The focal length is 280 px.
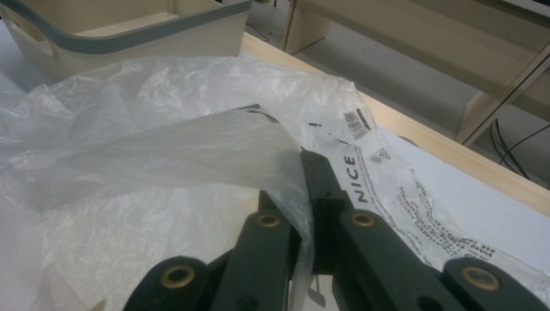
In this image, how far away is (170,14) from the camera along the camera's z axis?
0.497 metres

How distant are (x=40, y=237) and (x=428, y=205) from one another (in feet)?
1.115

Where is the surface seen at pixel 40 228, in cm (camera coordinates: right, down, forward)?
(-18.2, 5.7, 21.7)

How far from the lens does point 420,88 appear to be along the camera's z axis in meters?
1.980

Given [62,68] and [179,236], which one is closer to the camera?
[179,236]

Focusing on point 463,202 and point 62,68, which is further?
point 463,202

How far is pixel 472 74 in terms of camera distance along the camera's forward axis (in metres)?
1.356

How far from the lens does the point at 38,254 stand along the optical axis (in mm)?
205

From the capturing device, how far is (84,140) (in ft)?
0.652

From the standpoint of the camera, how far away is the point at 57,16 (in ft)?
1.230

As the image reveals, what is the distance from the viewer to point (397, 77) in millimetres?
2023

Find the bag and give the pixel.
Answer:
(195, 141)

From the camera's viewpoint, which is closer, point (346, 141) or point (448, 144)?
point (346, 141)

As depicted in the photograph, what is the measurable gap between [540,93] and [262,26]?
1689mm

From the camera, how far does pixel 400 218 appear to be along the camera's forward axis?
10.36 inches

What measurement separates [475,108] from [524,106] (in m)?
0.352

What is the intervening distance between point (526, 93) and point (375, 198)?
4.846 feet

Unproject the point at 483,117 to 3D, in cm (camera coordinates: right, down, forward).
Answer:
(106.8, -19.6, 143.3)
